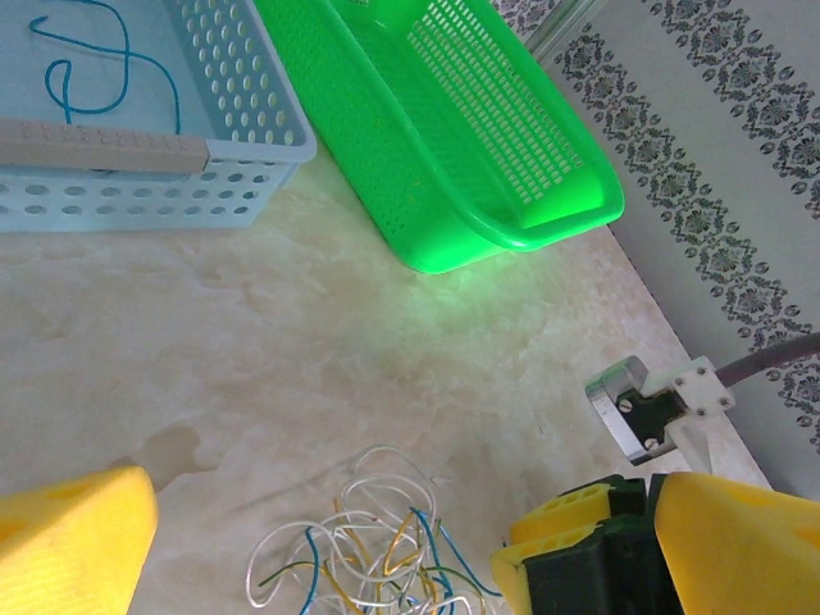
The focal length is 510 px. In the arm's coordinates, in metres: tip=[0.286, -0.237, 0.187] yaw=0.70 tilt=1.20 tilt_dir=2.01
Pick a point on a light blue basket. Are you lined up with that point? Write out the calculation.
Light blue basket: pixel (118, 172)
Where the gripper would land, going straight down: (169, 605)
Gap right in the image ≈ -0.083 m
Gap up in the image ≈ 0.159 m
Image right, in the arm's axes = (cos(yaw), sin(yaw)) = (cos(0.70), sin(0.70)) = (0.765, 0.644)
Image up, in the arm's axes = (-sin(yaw), cos(yaw)) = (-0.644, 0.765)
Move = gap right * image right + gap up * image up = -0.083 * (0.765, 0.644) + 0.159 * (-0.644, 0.765) = (-0.166, 0.068) m
Target = tip + move = (0.286, -0.237) + (-0.166, 0.068) = (0.120, -0.169) m
Distance to move = sqrt((-0.166)^2 + 0.068^2) = 0.179 m
Lined up (within 0.02 m)? 0.179 >= 0.02, so no
